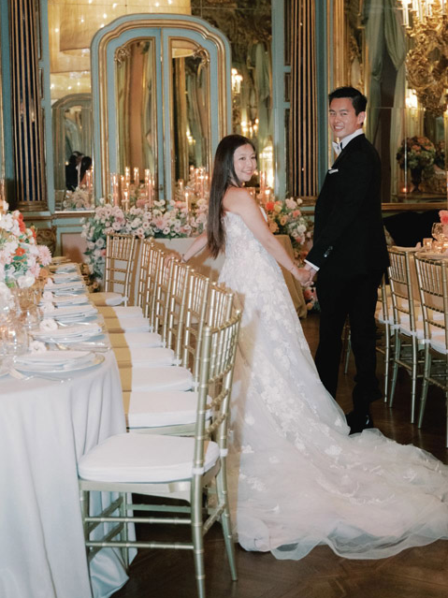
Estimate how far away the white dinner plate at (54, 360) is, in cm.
313.5
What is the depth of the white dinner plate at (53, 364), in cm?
308.2
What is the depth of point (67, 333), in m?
3.61
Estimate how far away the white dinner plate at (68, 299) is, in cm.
503.7
